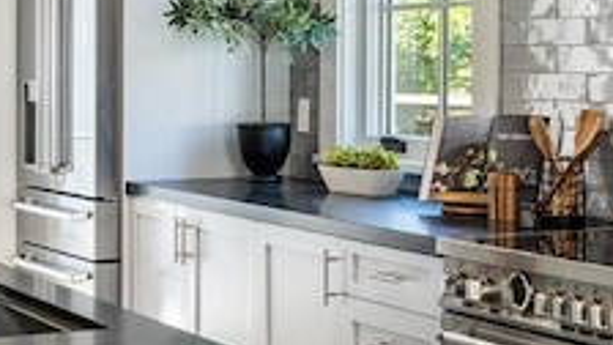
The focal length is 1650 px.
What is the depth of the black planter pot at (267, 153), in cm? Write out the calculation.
Endpoints: (266, 119), (266, 179)
Actual size ≈ 21.1 cm
Apparent size = 179 - 119 = 60 px
Depth = focal length · actual size / apparent size = 1650 · 21.1 / 60 = 580.2 cm
